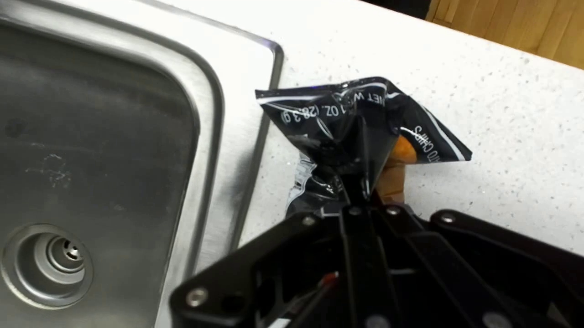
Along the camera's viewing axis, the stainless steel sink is 14.8in out.
